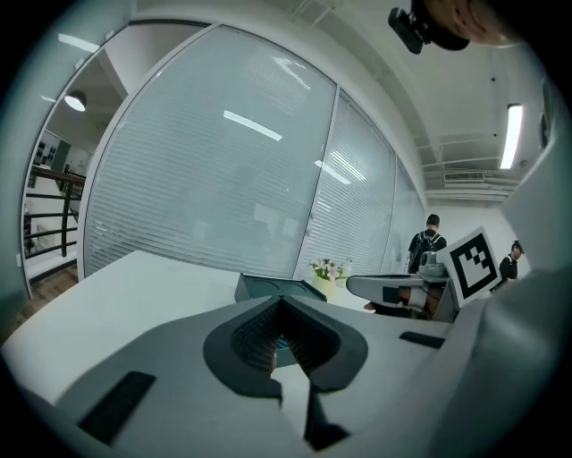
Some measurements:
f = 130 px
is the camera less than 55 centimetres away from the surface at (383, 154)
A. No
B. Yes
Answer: A
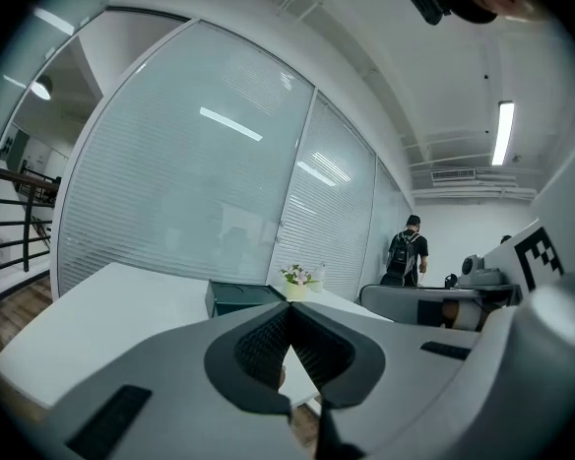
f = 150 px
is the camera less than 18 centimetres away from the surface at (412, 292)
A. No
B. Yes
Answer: B
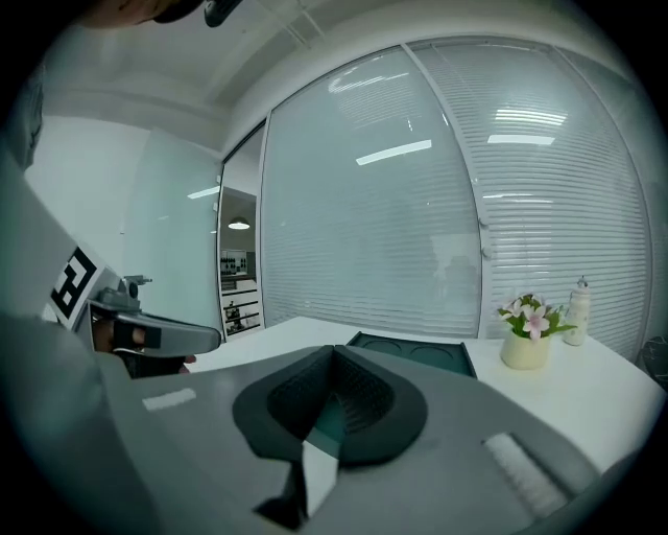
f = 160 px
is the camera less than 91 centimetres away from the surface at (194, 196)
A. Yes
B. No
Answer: B
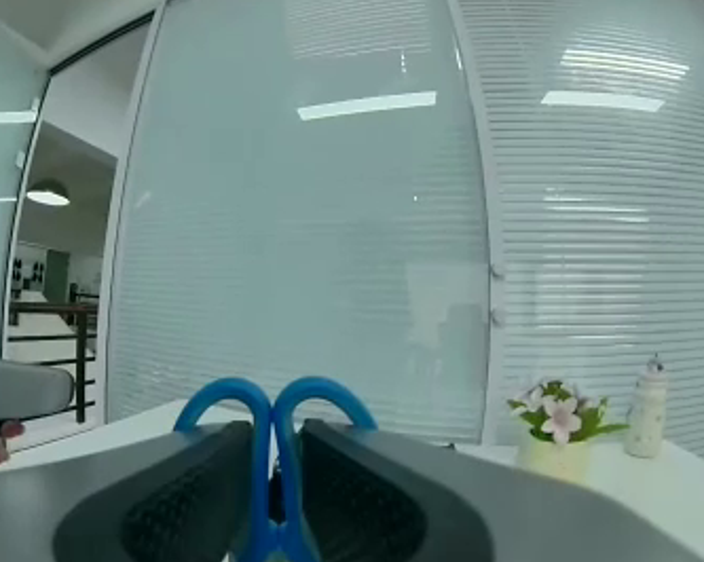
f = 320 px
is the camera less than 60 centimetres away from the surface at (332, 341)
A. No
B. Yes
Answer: A
